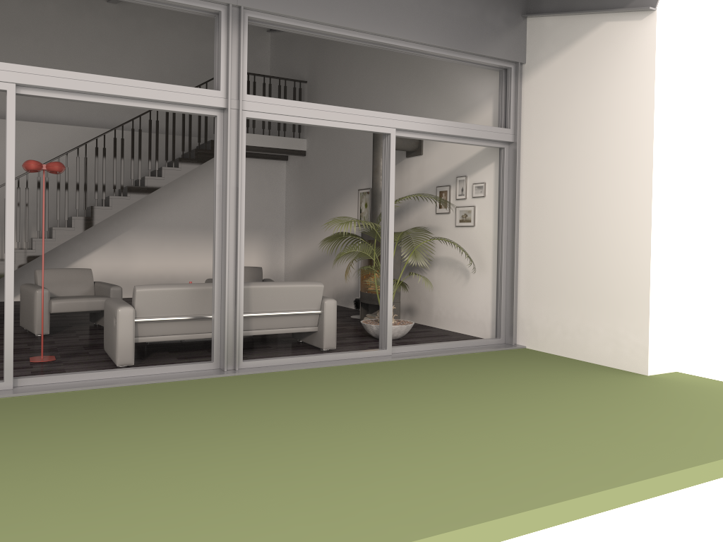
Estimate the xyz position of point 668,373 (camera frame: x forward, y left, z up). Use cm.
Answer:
(554, -272, -112)

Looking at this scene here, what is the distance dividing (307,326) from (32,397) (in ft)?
8.59

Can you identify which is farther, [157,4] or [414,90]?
[414,90]

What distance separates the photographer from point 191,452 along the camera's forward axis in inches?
131

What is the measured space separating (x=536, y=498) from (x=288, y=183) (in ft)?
33.9

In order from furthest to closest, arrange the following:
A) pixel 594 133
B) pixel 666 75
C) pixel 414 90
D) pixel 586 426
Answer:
pixel 414 90, pixel 594 133, pixel 666 75, pixel 586 426

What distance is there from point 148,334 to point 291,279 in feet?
22.6

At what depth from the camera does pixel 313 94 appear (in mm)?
11572

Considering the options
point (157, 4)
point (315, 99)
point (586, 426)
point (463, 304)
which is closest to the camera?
point (586, 426)

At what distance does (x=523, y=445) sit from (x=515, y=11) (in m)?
4.86

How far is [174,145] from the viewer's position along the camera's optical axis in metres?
10.7

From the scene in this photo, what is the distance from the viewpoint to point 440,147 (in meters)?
8.10

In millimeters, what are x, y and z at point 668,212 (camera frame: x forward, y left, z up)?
(5521, -2707, 300)

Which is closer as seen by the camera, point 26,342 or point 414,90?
point 26,342

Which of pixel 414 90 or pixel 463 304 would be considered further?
pixel 414 90

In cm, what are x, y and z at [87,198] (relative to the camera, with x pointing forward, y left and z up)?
(1092, 478, 84)

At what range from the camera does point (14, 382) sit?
15.0ft

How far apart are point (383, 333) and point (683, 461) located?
3.18 meters

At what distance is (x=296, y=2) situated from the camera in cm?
545

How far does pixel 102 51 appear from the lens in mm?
11907

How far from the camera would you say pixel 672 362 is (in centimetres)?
559

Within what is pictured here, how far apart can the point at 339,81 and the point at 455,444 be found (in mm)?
8162

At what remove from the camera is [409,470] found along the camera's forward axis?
3.12m
